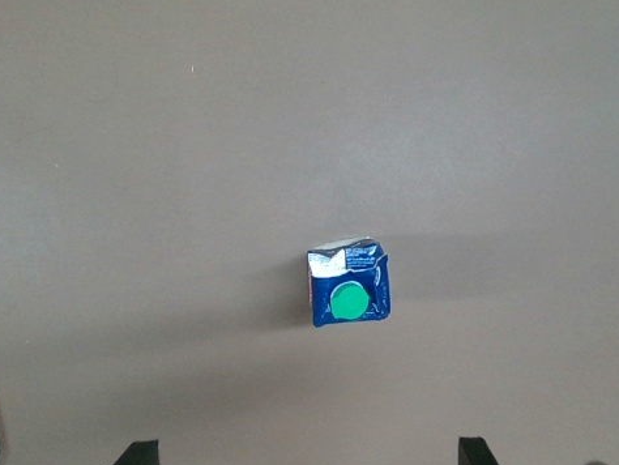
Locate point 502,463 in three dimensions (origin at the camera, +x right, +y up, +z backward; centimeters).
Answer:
(25.3, -30.2, -62.8)

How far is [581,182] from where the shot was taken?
0.62 meters

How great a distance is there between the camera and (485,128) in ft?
2.04

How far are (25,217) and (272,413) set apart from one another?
392 millimetres

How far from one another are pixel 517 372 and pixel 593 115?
33.9cm

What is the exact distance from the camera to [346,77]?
627mm

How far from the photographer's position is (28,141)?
64.3cm

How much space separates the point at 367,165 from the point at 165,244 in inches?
10.60

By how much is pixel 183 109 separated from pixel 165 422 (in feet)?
1.29

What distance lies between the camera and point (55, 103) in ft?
2.10

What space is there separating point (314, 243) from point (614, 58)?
439 mm

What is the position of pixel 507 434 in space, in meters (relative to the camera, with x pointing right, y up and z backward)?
(0.258, -0.263, -0.627)

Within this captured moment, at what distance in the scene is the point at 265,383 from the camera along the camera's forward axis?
25.10 inches

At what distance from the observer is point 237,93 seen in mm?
632

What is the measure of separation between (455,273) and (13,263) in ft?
1.81

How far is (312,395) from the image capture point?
635 millimetres

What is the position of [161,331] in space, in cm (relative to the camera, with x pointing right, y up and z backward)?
(-18.5, -12.5, -64.1)

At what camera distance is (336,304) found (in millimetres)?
433
